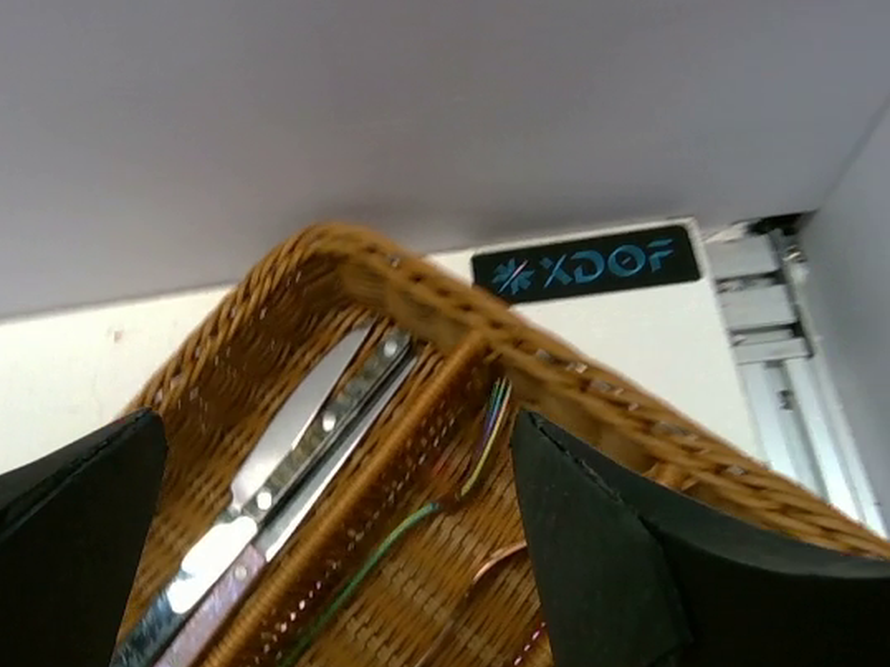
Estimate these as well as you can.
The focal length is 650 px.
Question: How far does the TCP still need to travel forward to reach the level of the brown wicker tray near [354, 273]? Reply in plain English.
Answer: Depth-wise, along the approach, the brown wicker tray lies in front of the fingers by 0.139 metres.

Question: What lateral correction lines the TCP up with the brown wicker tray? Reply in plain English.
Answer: Measured left/right from the fingertips, the brown wicker tray sits 0.001 metres to the right.

